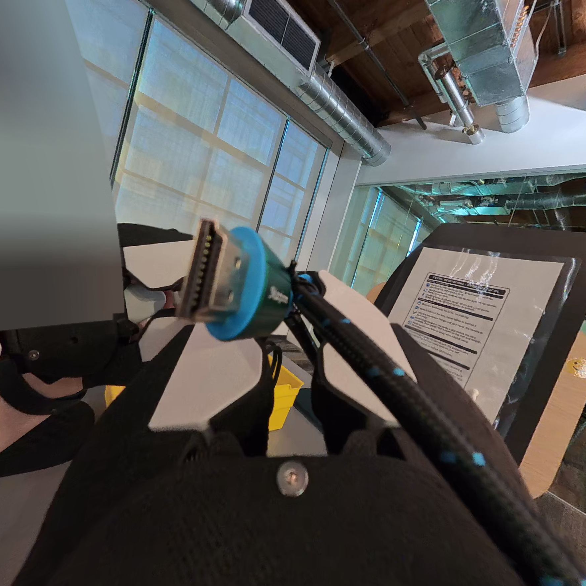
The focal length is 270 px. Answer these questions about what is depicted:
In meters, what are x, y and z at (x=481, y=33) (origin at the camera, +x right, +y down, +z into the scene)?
(1.169, -1.607, 1.632)

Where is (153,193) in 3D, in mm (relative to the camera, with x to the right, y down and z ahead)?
(-1354, -972, 2616)

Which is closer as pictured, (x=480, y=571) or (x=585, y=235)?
(x=480, y=571)

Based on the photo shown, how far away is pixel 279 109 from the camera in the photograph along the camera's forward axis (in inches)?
123.50

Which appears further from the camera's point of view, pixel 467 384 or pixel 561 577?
pixel 467 384

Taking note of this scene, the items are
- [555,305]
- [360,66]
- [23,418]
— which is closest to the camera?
[23,418]

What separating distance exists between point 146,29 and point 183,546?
3432 mm

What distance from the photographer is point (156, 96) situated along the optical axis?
244.7cm

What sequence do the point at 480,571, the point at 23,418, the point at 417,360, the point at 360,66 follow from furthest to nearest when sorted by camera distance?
the point at 360,66 > the point at 23,418 > the point at 417,360 > the point at 480,571

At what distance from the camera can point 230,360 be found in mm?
80

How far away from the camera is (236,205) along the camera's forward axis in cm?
315.9

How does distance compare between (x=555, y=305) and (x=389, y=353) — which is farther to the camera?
(x=555, y=305)

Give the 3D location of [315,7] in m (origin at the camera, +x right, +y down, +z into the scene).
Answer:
(0.211, -2.681, 2.499)

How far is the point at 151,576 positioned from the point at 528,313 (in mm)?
487

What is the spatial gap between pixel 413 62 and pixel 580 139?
1.724m

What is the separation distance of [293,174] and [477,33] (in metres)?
2.213

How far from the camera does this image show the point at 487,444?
0.193 feet

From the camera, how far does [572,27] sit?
6.747 ft

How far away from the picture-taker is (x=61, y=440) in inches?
13.70

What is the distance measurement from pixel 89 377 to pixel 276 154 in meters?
3.620

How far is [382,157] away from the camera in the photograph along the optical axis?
3.329 metres

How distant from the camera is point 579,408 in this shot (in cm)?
30.9

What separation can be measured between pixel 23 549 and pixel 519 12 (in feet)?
9.598
